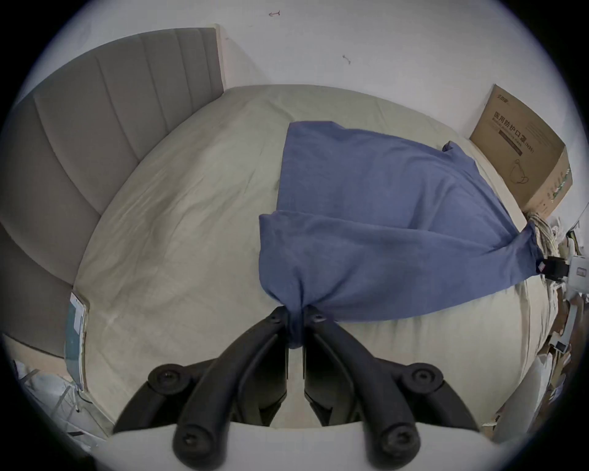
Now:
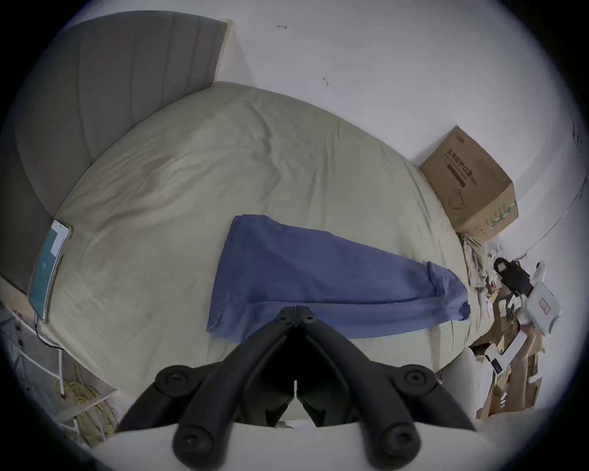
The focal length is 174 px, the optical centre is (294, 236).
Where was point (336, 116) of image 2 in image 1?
[369, 95]
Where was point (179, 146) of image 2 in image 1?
[188, 175]
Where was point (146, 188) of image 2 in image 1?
[152, 246]
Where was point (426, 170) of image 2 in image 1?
[477, 140]
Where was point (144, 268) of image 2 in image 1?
[165, 361]
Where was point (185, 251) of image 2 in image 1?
[210, 340]
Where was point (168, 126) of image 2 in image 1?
[175, 152]
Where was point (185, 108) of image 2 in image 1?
[194, 125]
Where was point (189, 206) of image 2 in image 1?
[205, 267]
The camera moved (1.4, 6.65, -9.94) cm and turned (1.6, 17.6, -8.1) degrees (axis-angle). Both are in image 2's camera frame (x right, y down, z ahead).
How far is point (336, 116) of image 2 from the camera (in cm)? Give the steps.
Same point in image 1: (369, 95)
Lens distortion: too large to triangulate
Depth ≈ 82.8 cm
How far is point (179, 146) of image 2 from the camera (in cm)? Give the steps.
Same point in image 1: (188, 175)
Lens distortion: too large to triangulate
Depth ≈ 28.9 cm
